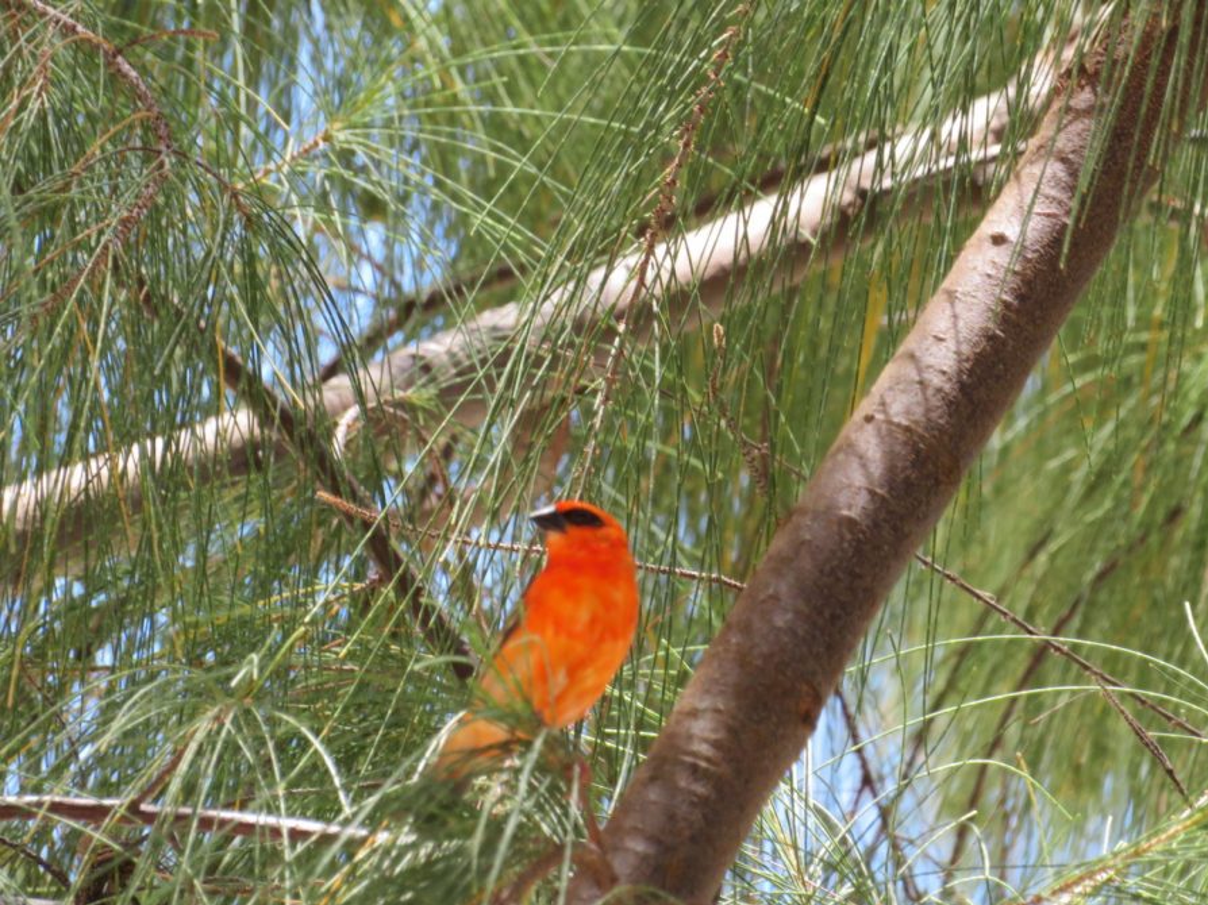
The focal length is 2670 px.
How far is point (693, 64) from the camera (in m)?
1.144
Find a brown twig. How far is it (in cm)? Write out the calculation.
Pixel: (506, 546)
Edges: (318, 501), (739, 585)
Size in the image = √((739 − 318)² + (585 − 501)²) = 429 px
Real size ≈ 17.0 cm
Depth = focal length × real size / size in the image = 2670 × 17.0 / 429 = 105.8 cm
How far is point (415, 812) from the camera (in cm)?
88.7
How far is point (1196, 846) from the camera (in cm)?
123.7
